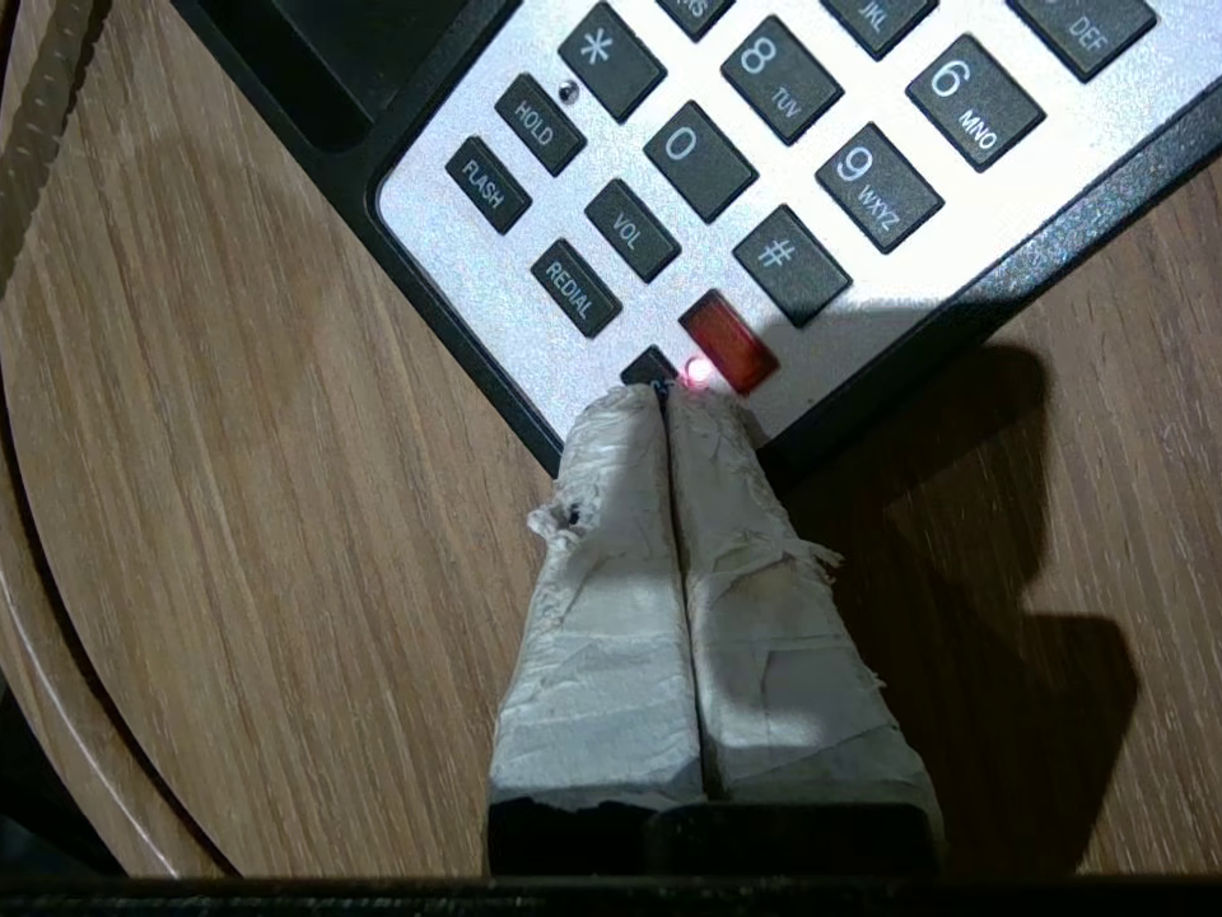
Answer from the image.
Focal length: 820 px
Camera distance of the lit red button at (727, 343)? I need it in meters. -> 0.121 meters.
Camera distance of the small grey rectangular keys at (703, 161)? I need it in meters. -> 0.117 meters.
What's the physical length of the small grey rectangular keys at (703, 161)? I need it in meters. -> 0.015 meters.
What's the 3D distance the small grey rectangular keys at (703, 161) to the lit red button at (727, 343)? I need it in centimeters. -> 2.6 centimeters.
